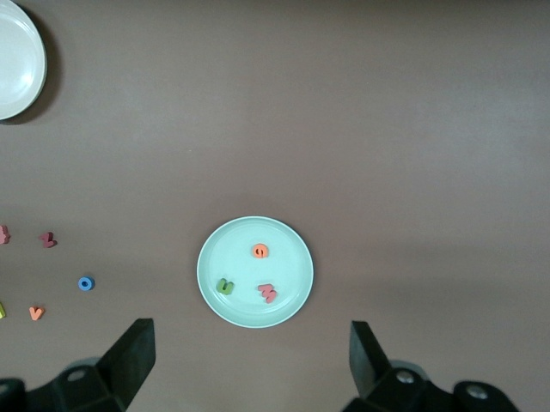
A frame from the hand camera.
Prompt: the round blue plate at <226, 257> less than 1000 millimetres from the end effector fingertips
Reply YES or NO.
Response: YES

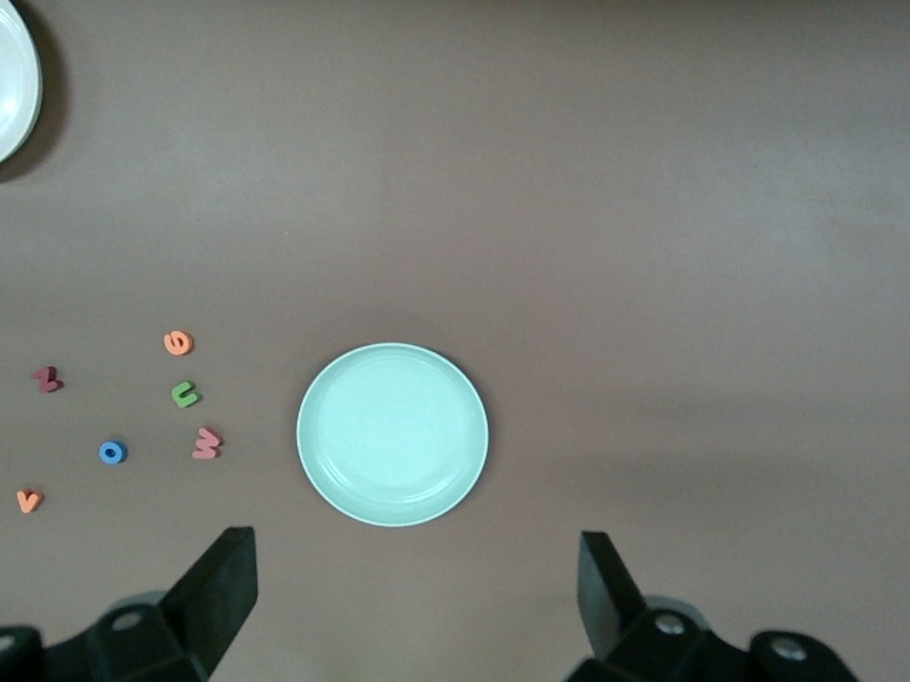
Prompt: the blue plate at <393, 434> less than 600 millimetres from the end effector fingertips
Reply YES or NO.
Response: YES

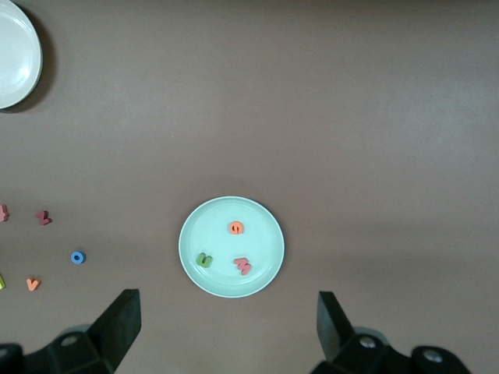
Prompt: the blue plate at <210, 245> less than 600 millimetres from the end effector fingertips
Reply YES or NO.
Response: YES

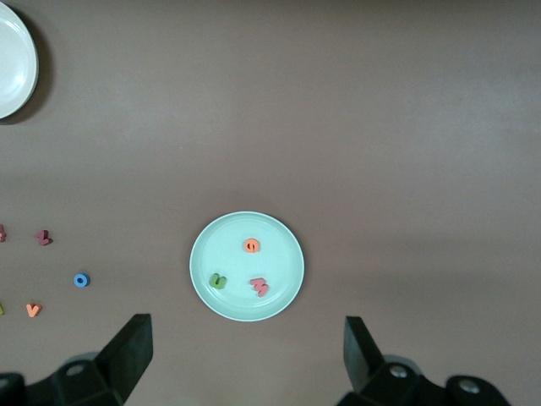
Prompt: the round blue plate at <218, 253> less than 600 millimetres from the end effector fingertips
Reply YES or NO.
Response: YES

